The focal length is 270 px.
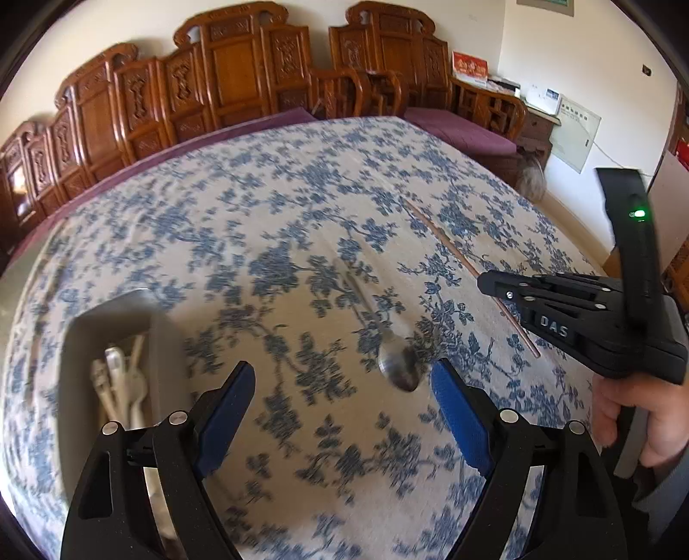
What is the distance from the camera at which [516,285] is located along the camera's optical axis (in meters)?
0.168

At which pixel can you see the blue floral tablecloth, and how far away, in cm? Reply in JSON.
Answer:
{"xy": [302, 194], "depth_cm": 32.8}

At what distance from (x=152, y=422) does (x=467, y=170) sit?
1.835 feet

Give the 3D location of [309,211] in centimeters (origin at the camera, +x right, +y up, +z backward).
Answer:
(-4.2, 9.9, -30.9)

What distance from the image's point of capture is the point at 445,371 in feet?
0.343

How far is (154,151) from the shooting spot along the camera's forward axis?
0.849 m

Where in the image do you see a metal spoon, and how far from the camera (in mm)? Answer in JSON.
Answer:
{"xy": [398, 366], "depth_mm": 192}

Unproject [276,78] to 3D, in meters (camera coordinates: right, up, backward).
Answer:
(-0.303, 0.957, -0.865)

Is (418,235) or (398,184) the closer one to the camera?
(418,235)

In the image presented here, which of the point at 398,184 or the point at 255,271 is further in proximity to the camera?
the point at 398,184

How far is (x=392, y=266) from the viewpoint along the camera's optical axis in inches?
10.01

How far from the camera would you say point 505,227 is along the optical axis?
0.305 m

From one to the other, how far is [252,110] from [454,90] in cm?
109.9

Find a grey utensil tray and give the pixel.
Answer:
(108, 336)

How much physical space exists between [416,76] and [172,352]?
1570 mm

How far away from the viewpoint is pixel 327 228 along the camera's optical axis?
289 mm

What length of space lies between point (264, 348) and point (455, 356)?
153mm

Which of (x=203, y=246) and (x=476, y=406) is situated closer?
(x=476, y=406)

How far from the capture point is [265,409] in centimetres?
17.0

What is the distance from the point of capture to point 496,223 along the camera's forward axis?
12.20 inches
